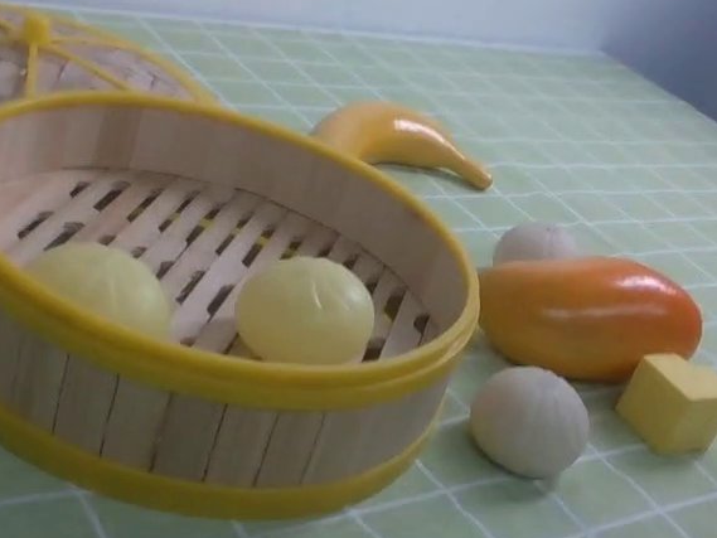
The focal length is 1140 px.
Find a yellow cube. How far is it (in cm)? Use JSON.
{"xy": [674, 402], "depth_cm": 52.9}
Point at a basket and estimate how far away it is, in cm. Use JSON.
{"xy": [190, 430], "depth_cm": 38.5}
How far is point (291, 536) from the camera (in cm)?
41.1
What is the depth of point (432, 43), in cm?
99.8
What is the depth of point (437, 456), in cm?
48.0
